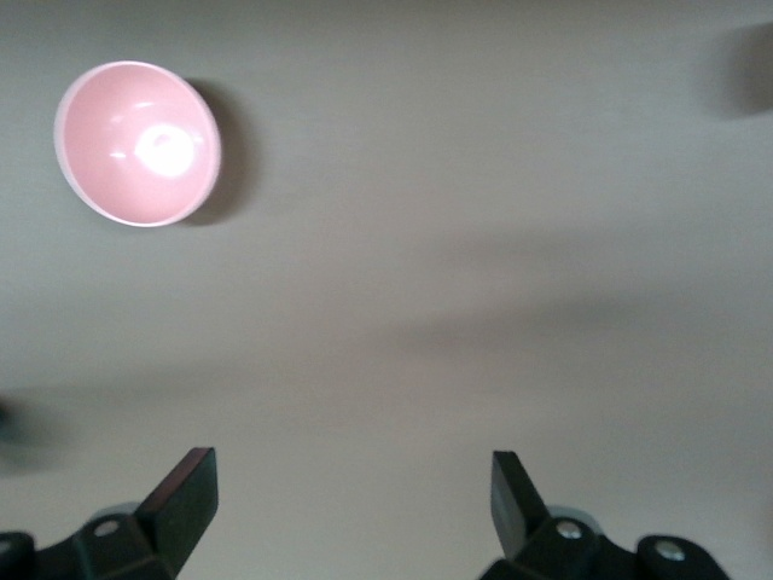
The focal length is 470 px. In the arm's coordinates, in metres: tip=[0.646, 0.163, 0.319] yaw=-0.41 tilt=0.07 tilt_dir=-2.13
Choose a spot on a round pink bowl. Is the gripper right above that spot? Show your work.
Round pink bowl: at (137, 141)
Spot straight below the gripper: (379, 290)
Offset right in the image ≈ -0.223 m
Offset up in the image ≈ 0.149 m
Image right, in the arm's axes = (cos(yaw), sin(yaw)) = (cos(-0.41), sin(-0.41)) = (0.917, -0.399)
Image up, in the arm's axes = (-sin(yaw), cos(yaw)) = (0.399, 0.917)
Move = offset right × image right + offset up × image up = -0.223 × (0.917, -0.399) + 0.149 × (0.399, 0.917) = (-0.145, 0.226) m
Target = tip + move = (0.646, 0.163) + (-0.145, 0.226) = (0.501, 0.389) m
Distance to move = √((-0.145)² + 0.226²) = 0.269 m
Lined up (within 0.02 m)? 0.269 ≥ 0.02, so no
